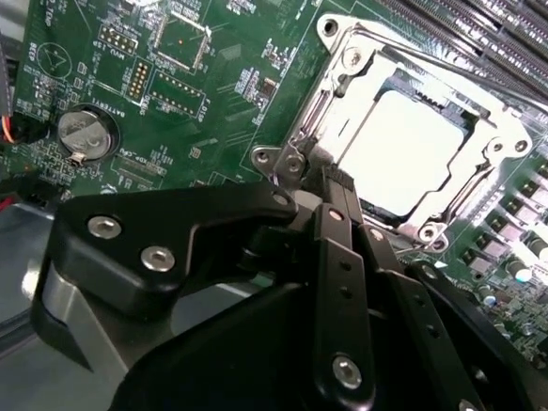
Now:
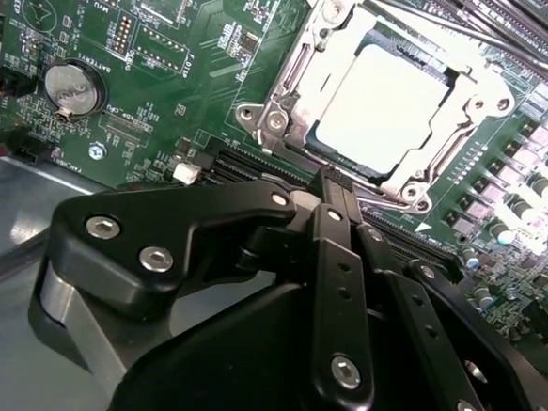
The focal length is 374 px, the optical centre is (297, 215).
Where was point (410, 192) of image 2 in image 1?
[427, 232]
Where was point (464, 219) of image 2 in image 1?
[481, 258]
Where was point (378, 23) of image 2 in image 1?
[398, 69]
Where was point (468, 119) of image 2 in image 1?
[486, 161]
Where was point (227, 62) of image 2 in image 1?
[243, 106]
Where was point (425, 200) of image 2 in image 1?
[441, 240]
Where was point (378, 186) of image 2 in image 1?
[395, 228]
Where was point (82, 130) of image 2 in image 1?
[93, 173]
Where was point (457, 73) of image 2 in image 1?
[475, 117]
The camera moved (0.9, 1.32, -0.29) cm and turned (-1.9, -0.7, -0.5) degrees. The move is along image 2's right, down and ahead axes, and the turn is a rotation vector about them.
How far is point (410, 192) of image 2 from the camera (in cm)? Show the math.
Match in image 1: (427, 232)
Lens distortion: small
Corrected for the turn = (427, 232) rotated by (1.9, 0.7, 0.5) degrees = (432, 221)
Disparity in y = 221 - 192 = 29 px
Pixels from centre = 221 - 215 = 6 px
Depth = (focal length * move down - pixels from centre * move ahead) / disparity = (374 * 1.32 - 6 * (-0.29)) / 29 = (493.68 - (-1.74)) / 29 = 495.42 / 29 = 17.1 cm
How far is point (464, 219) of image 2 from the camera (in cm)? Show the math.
Match in image 1: (481, 258)
Lens distortion: small
Corrected for the turn = (481, 258) rotated by (1.9, 0.7, 0.5) degrees = (486, 247)
Disparity in y = 247 - 219 = 28 px
Pixels from centre = 247 - 215 = 32 px
Depth = (focal length * move down - pixels from centre * move ahead) / disparity = (374 * 1.32 - 32 * (-0.29)) / 28 = (493.68 - (-9.28)) / 28 = 502.96 / 28 = 18.0 cm
